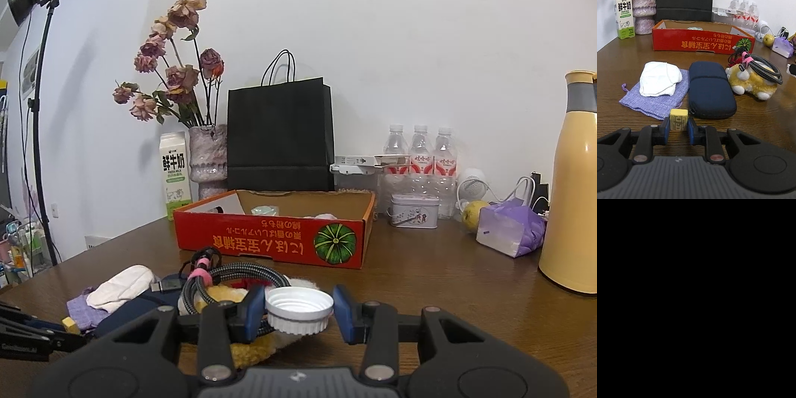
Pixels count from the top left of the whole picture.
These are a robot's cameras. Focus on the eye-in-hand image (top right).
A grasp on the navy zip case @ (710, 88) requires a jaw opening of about 6.9cm.
